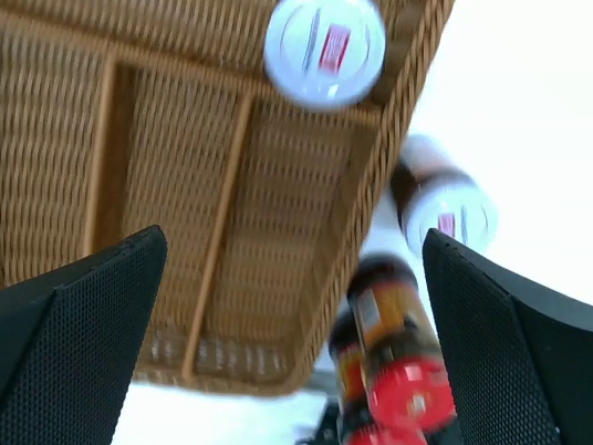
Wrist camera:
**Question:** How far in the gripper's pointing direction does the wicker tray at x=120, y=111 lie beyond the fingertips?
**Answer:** approximately 142 millimeters

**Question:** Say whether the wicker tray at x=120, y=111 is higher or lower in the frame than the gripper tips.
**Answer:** higher

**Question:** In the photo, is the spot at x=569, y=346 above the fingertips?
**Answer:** no

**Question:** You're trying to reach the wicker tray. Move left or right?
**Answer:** left

